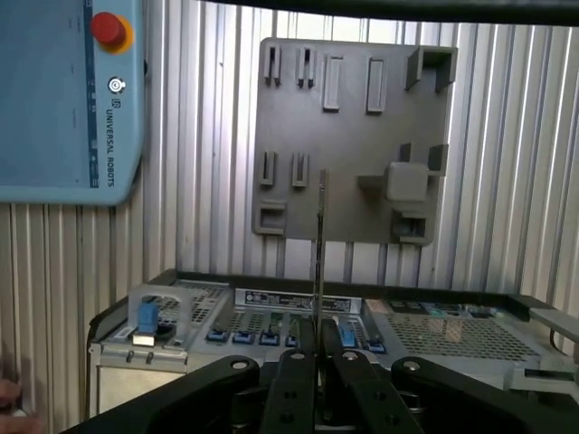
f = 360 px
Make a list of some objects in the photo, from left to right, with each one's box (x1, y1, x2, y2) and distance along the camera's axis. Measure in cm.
- metal server chassis: [66, 319, 579, 434]; 10.1 cm
- gray plastic tray: [252, 39, 457, 245]; 38.9 cm

